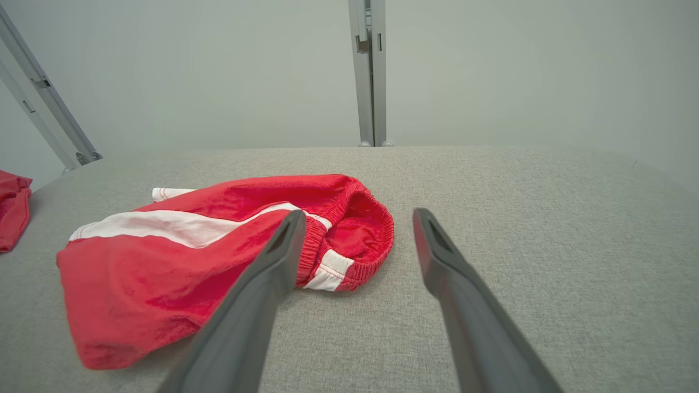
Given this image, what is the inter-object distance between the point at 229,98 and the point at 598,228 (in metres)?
0.831

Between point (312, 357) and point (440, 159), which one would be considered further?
point (440, 159)

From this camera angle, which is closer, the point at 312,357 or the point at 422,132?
the point at 312,357

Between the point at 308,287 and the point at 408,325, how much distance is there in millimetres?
85

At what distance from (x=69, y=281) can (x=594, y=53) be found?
908 mm

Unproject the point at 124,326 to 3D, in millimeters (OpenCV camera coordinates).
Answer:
(-153, 89, 177)

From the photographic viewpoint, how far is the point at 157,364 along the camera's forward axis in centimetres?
19.9

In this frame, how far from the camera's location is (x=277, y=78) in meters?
0.705

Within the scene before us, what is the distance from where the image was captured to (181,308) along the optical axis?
0.637 feet

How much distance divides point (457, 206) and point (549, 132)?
54.8 centimetres

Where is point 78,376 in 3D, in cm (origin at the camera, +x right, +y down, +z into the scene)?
(-21.3, 14.3, 19.8)

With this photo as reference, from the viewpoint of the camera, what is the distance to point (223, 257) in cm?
21.6

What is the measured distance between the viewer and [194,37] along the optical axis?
67.3 centimetres

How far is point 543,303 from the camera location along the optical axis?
0.675 feet

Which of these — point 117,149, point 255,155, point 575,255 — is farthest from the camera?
point 117,149

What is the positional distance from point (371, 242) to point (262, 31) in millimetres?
629

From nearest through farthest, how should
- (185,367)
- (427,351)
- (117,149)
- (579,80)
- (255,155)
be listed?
(185,367) < (427,351) < (255,155) < (579,80) < (117,149)

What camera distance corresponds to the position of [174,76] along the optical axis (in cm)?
74.3

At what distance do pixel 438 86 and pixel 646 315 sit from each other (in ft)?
1.895

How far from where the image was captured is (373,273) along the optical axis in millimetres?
221

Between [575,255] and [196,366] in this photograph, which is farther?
[575,255]

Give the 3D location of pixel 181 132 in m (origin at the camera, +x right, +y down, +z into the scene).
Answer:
(-0.538, -0.204, 0.851)

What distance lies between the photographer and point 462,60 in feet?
1.983
